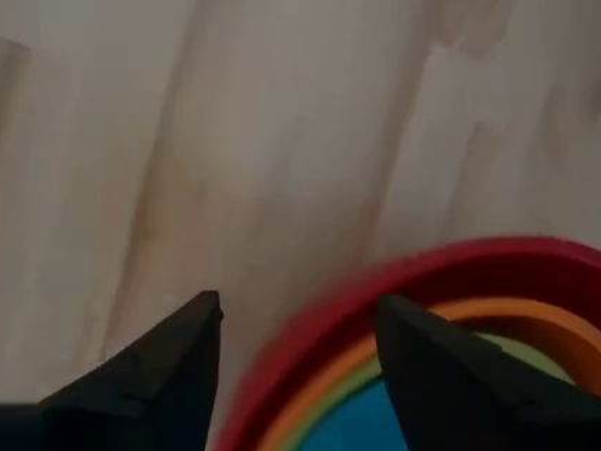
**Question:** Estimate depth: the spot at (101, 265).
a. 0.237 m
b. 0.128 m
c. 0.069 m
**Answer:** a

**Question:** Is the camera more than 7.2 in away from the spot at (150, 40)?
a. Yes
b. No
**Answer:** a

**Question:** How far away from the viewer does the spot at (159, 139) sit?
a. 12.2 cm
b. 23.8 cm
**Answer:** b

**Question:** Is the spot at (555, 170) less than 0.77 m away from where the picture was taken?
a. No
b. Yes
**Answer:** b

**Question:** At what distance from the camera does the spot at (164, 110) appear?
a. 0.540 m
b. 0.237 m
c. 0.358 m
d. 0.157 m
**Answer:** b

